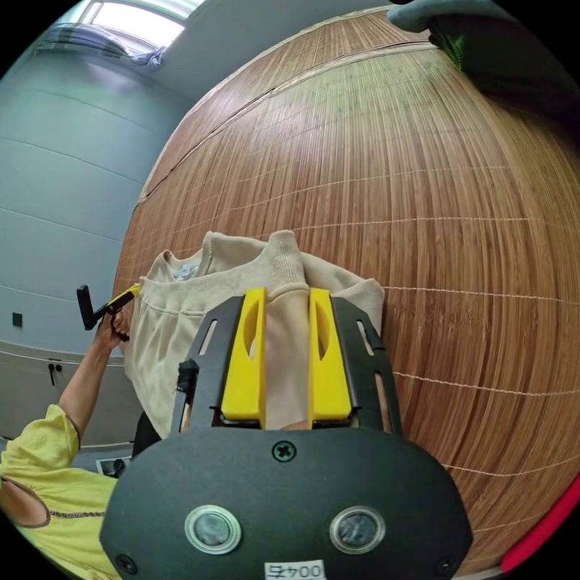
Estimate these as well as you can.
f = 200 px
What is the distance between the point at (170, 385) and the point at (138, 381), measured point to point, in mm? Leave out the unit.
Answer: 232
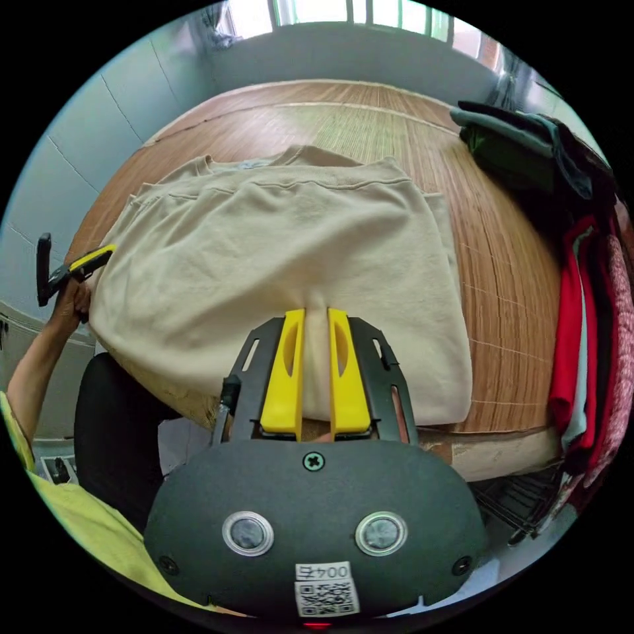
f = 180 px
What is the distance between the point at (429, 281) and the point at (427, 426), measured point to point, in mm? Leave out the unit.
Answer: 158
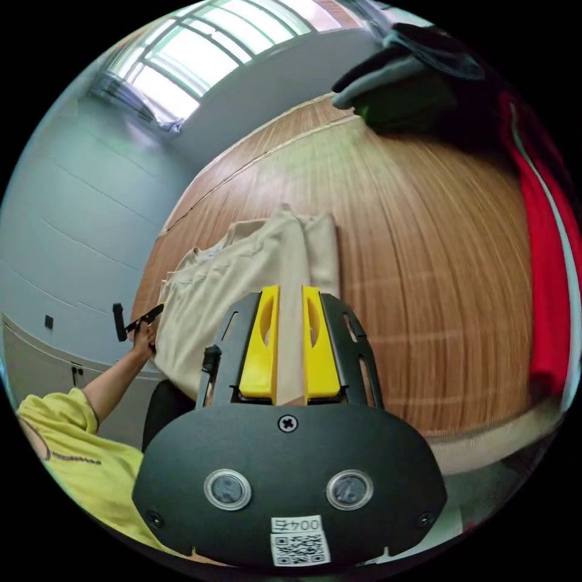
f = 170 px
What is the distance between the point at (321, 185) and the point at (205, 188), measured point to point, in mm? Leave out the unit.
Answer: 927
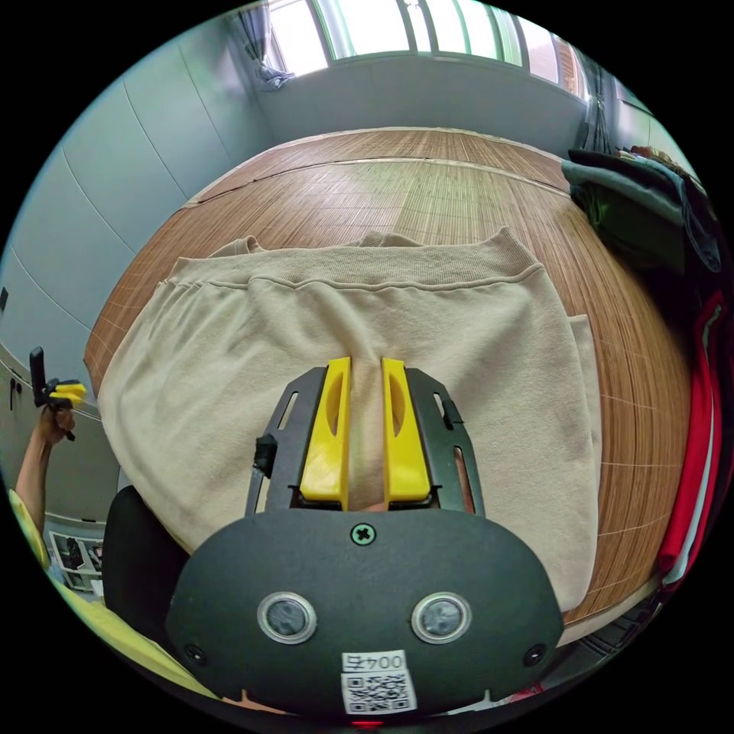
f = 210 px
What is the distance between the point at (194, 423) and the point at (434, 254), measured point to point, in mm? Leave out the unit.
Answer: 290
